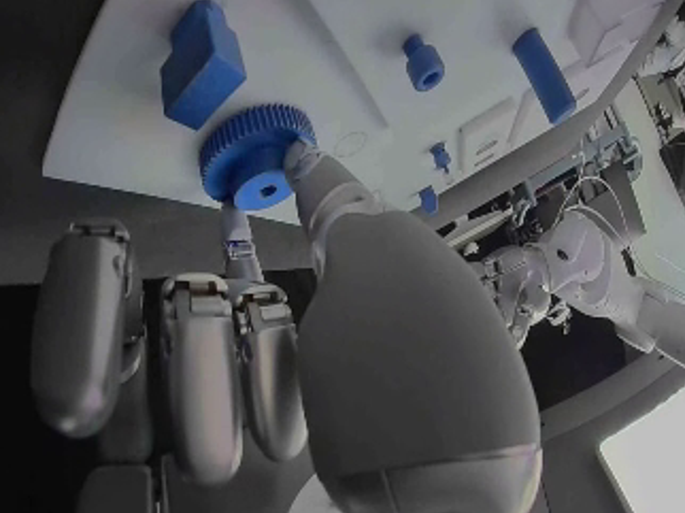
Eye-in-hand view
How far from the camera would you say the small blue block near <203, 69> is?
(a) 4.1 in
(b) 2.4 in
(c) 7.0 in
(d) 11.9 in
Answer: b
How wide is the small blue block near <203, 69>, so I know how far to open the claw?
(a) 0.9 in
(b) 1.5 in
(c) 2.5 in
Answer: a
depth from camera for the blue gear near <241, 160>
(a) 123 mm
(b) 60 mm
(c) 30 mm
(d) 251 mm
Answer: a
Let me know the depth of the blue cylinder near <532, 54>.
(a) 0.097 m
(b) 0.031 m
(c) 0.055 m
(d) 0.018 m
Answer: a
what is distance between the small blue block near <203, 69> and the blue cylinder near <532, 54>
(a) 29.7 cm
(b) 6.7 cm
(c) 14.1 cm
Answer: c
